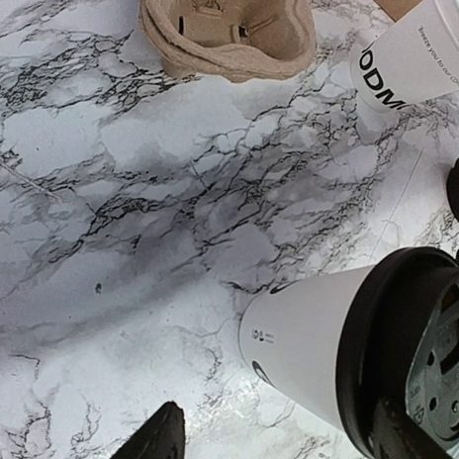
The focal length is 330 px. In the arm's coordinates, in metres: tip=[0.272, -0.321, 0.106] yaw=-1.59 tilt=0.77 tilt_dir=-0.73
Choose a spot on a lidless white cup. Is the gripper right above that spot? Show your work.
Lidless white cup: pixel (445, 48)
Spot straight below the gripper: (185, 358)
Gap right in the image ~ 0.140 m
Gap up in the image ~ 0.199 m
Image right, in the arm's axes = (cos(yaw), sin(yaw)) = (cos(-1.59), sin(-1.59)) = (-0.019, -1.000)
Image up, in the arm's axes = (-sin(yaw), cos(yaw)) = (1.000, -0.019)
Move = gap right * image right + gap up * image up = 0.140 * (-0.019, -1.000) + 0.199 * (1.000, -0.019) = (0.196, -0.144) m
Goal = tip + move = (0.272, -0.321) + (0.196, -0.144) = (0.468, -0.465) m
Length of the move = sqrt(0.196**2 + (-0.144)**2) = 0.243 m
Lined up (within 0.02 m)? 0.243 >= 0.02, so no
